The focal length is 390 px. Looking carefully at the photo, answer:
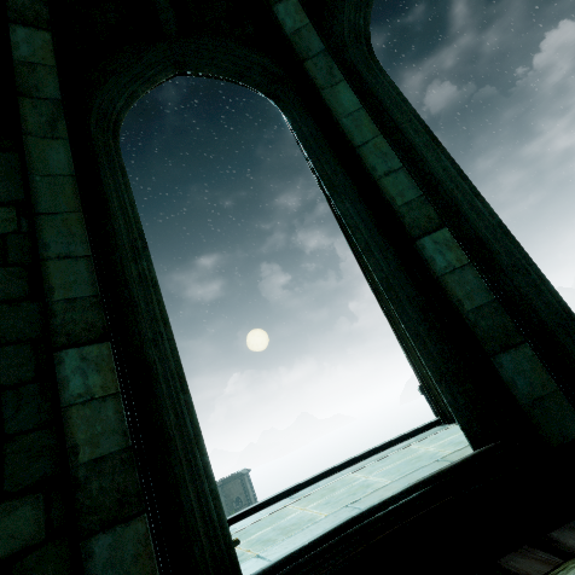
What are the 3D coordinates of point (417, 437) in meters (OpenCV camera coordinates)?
(2.06, 2.34, 6.53)

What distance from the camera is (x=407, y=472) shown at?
425 centimetres

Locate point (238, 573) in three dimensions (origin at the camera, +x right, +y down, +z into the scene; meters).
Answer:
(-0.36, 2.03, 3.01)

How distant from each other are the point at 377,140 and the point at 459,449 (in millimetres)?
3341

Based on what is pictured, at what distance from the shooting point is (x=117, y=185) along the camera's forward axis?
4063 millimetres

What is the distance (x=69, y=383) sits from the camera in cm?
272

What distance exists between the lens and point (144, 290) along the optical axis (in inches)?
143

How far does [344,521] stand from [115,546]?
164 cm

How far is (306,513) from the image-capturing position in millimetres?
4481

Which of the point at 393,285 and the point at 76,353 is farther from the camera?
the point at 393,285

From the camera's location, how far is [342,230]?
6.76 metres

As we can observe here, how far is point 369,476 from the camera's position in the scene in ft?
16.5

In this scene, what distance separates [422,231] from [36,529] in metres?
3.68

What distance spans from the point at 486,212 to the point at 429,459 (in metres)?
2.69

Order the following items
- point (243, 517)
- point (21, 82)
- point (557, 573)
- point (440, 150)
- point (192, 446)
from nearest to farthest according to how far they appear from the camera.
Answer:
point (557, 573)
point (192, 446)
point (21, 82)
point (440, 150)
point (243, 517)

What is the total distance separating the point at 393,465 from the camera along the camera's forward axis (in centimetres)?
503

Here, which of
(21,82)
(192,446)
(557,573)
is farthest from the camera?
(21,82)

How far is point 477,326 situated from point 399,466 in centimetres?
220

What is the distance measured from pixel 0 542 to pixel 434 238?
3855 mm

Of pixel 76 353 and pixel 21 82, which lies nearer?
pixel 76 353

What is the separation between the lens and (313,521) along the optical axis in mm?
3984

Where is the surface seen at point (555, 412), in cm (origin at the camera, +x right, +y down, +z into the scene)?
(207, 94, 319)

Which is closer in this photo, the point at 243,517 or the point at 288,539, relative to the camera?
the point at 288,539
